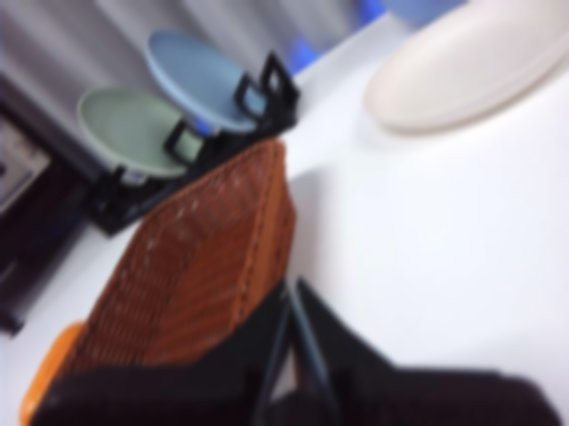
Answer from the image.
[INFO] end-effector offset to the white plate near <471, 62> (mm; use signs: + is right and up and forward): [177, 66, 319]
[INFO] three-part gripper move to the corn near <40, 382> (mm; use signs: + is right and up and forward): [-225, -201, 175]
